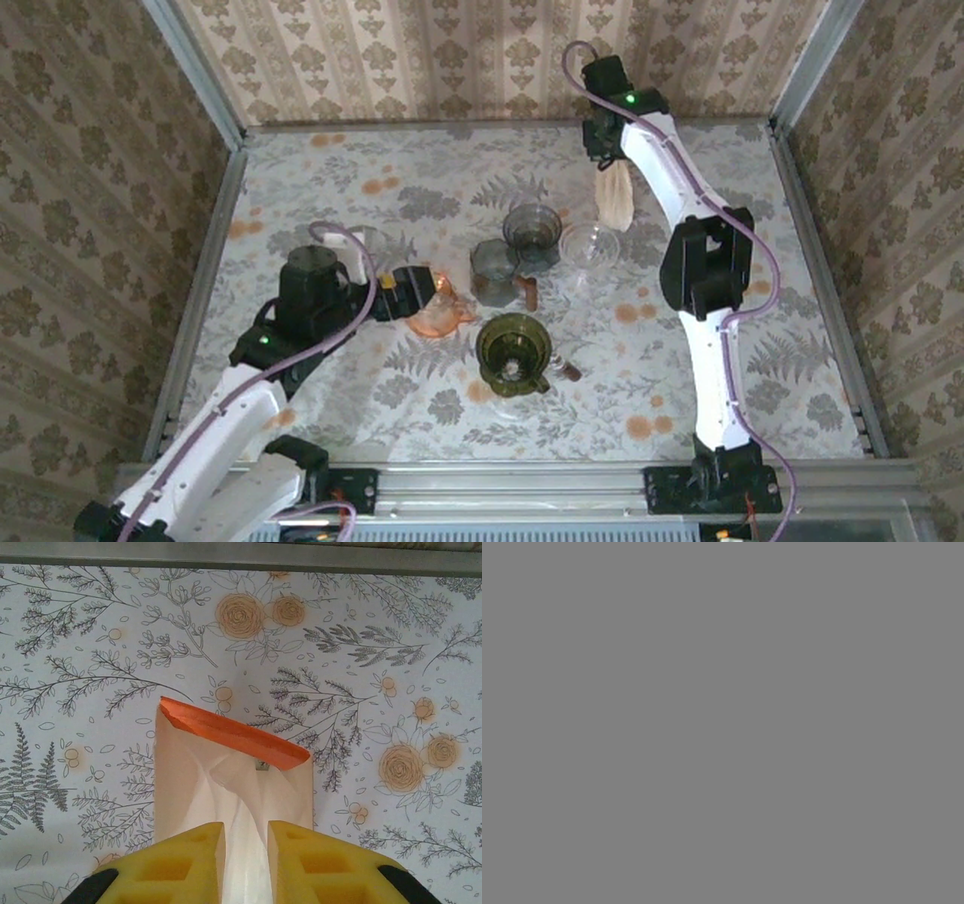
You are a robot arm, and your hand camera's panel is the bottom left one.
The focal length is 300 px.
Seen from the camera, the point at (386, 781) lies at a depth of 23.8 centimetres.
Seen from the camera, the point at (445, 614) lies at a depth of 26.5 centimetres.
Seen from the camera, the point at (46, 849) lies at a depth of 19.9 centimetres.
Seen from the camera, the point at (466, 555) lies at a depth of 28.3 centimetres.
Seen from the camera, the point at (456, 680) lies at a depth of 25.8 centimetres.
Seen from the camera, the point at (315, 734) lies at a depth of 23.5 centimetres.
